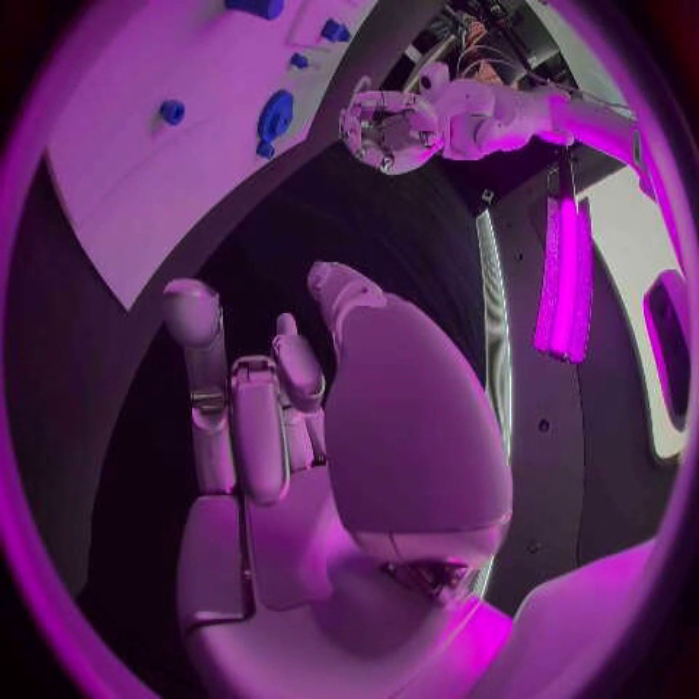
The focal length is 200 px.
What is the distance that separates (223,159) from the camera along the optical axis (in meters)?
0.161

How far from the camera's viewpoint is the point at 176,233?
0.161 metres

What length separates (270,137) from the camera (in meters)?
0.195

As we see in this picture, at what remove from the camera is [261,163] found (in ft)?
0.793

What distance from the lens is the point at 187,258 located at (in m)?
0.217
